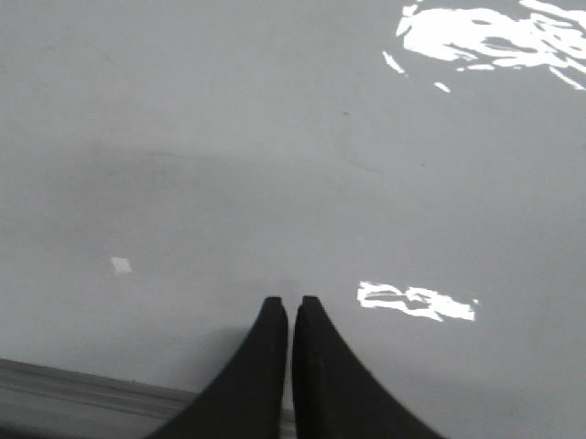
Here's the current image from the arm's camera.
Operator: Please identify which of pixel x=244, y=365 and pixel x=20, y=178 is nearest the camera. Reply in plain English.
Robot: I'd say pixel x=244, y=365.
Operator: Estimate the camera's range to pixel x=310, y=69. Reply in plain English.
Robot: 6.1 inches from the camera.
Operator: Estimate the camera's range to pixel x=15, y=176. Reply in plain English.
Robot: About 6.2 inches.
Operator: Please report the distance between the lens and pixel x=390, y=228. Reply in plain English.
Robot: Depth: 5.9 inches.
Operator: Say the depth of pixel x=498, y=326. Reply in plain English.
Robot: Somewhere near 5.6 inches.
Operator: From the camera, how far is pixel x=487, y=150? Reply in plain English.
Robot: Roughly 5.8 inches from the viewpoint.
